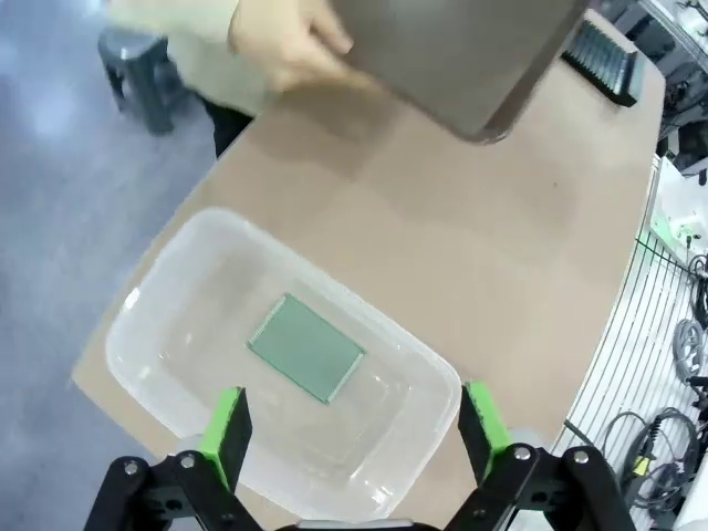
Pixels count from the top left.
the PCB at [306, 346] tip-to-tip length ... 4.6 in
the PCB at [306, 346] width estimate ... 3.2 in
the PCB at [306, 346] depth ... 18.2 in
